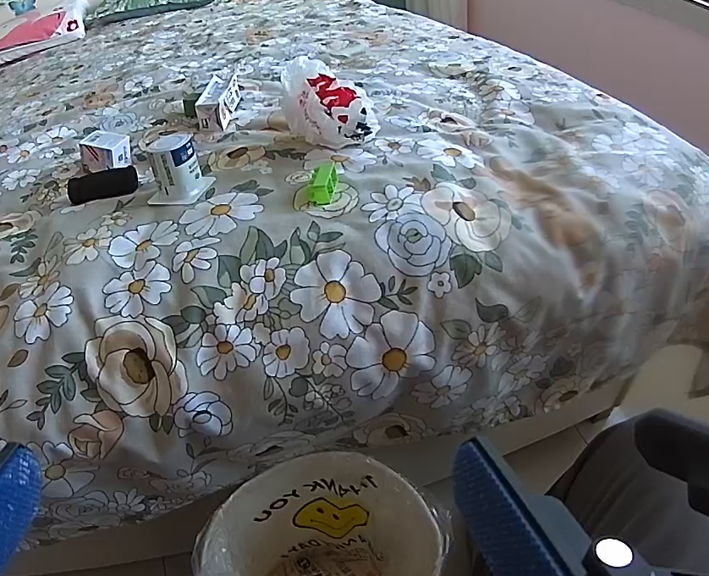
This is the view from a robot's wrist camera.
the white cup at (175, 164) observed depth: 508 millimeters
camera-to-black cylinder at (103, 185) distance: 554 millimeters
the lined trash bin at (321, 575) observed depth: 715 millimeters
